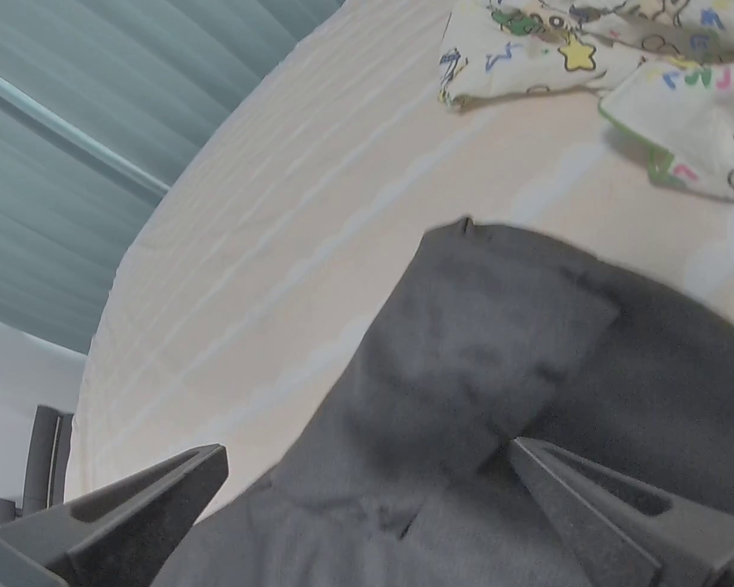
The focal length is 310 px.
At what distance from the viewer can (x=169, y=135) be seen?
1066 millimetres

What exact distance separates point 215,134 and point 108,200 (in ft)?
2.60

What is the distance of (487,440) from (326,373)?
0.318ft

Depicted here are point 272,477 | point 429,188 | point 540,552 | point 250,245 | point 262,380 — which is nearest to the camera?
point 540,552

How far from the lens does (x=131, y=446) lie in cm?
31.1

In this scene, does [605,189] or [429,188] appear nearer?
[605,189]

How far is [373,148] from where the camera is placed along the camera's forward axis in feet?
0.78

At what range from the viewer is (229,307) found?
276 mm

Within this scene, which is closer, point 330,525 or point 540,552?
point 540,552

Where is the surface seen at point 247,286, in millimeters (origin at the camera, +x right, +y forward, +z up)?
(-108, 270, 7)

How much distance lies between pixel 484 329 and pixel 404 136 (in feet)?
0.56

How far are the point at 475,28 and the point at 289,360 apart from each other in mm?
277

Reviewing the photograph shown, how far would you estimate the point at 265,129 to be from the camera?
1.535 feet

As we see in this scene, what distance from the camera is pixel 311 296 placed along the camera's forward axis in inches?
8.17

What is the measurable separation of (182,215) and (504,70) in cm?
64.4

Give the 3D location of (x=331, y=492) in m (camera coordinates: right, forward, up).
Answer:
(-0.016, 0.127, -0.091)

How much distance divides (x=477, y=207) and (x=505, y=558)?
15.7cm

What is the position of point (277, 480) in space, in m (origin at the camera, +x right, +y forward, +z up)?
(-0.048, 0.147, -0.101)

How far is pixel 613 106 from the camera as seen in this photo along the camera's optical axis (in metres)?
0.09

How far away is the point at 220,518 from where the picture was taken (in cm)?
16.5

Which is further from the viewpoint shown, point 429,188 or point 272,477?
point 429,188

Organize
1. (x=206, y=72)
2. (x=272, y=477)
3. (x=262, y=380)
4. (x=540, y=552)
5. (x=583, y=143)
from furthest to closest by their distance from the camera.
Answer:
(x=206, y=72) → (x=262, y=380) → (x=272, y=477) → (x=583, y=143) → (x=540, y=552)

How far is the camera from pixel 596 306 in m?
0.09
